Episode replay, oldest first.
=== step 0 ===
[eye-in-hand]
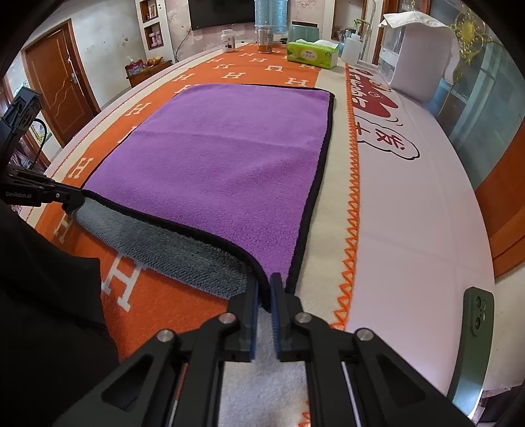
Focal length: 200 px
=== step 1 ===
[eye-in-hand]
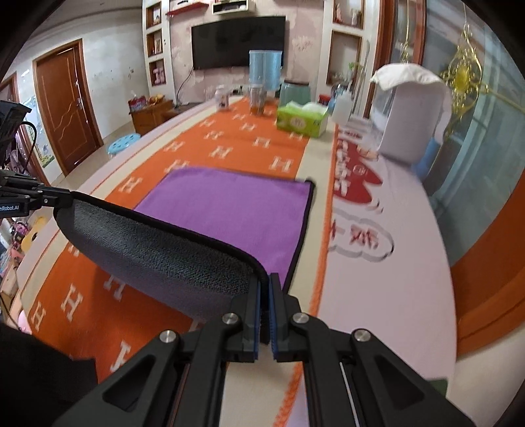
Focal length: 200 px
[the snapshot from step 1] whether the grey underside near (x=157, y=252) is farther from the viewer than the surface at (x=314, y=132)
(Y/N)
N
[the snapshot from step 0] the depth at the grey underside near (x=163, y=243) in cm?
From the lens, the grey underside near (x=163, y=243) is about 14.9 centimeters away.
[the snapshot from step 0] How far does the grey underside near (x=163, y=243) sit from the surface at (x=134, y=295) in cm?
As the crow flies, the surface at (x=134, y=295) to the grey underside near (x=163, y=243) is 5.2 centimeters.
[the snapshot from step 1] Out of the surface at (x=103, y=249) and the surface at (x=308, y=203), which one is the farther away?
Given the surface at (x=103, y=249) and the surface at (x=308, y=203), the farther one from the lens is the surface at (x=308, y=203).
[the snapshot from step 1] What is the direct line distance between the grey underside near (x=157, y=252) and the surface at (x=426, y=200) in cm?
The Euclidean distance from the grey underside near (x=157, y=252) to the surface at (x=426, y=200) measures 54.3 centimeters.
